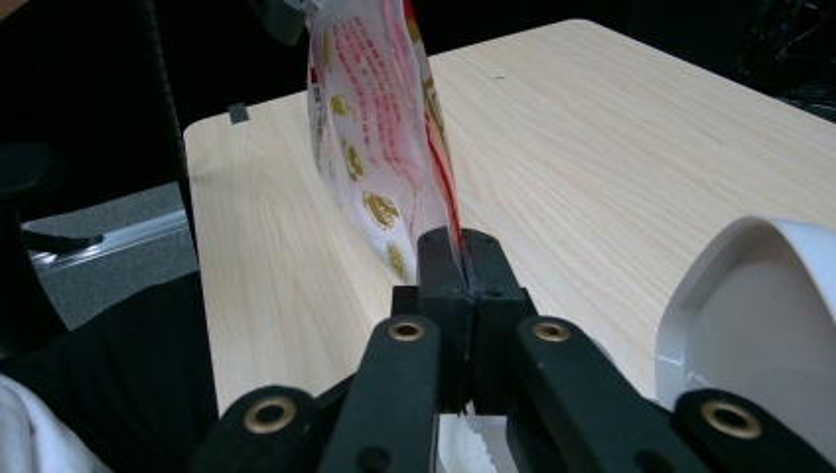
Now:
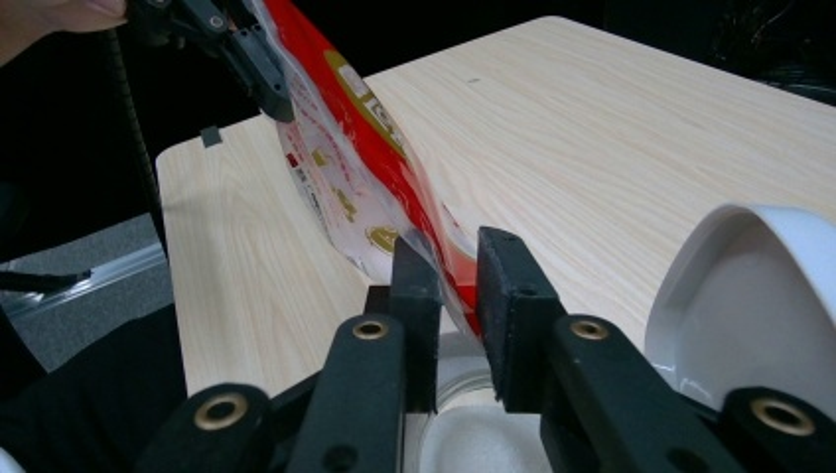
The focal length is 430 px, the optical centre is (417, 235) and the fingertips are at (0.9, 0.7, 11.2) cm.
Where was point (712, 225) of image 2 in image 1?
[732, 234]
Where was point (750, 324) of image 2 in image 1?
[758, 325]
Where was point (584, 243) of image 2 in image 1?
[598, 245]
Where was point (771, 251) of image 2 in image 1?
[786, 260]
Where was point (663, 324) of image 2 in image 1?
[675, 322]
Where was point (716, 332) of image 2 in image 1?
[726, 331]
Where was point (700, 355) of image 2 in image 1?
[710, 353]
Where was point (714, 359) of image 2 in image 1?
[723, 358]
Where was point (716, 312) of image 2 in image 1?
[727, 313]
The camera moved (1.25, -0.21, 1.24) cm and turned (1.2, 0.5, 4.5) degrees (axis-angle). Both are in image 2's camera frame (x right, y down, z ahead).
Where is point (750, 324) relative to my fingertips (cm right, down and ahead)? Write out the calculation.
Same point in image 1: (758, 325)
Lens distortion: small
With the camera's turn undone = (758, 325) rotated by (-1.2, -0.5, -4.5) degrees = (760, 307)
Disparity in y = 307 - 324 = -17 px
Pixels from centre = 307 - 235 = 72 px
Depth = (focal length * move down - pixels from centre * move ahead) / disparity = (430 * (-0.21) - 72 * 1.24) / (-17) = (-90.3 - 89.28) / (-17) = -179.58 / (-17) = 10.6 cm
Right of the camera = (x - centre x) * depth / focal length = (750 - 417) * 10.6 / 430 = 8.2 cm
Down from the camera = (y - centre y) * depth / focal length = (324 - 235) * 10.6 / 430 = 2.2 cm
From the fingertips = (right, down, depth) - fingertips = (8.2, 2.2, 10.6) - (0.9, 0.7, 11.2) = (7.3, 1.5, -0.6) cm
Is that point where the fingertips would close? no
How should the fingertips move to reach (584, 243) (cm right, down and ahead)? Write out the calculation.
Same point in image 1: (598, 245)
Lens distortion: small
With the camera's turn undone = (598, 245) rotated by (-1.2, -0.5, -4.5) degrees = (594, 240)
Disparity in x = 594 - 584 = 10 px
Pixels from centre = 594 - 417 = 177 px
Depth = (focal length * move right - pixels from centre * move ahead) / disparity = (430 * 1.25 - 177 * 1.24) / 10 = (537.5 - 219.48) / 10 = 318.02 / 10 = 31.8 cm
Right of the camera = (x - centre x) * depth / focal length = (584 - 417) * 31.8 / 430 = 12.4 cm
Down from the camera = (y - centre y) * depth / focal length = (243 - 235) * 31.8 / 430 = 0.6 cm
From the fingertips = (right, down, depth) - fingertips = (12.4, 0.6, 31.8) - (0.9, 0.7, 11.2) = (11.5, -0.1, 20.6) cm
Is that point where the fingertips would close? no
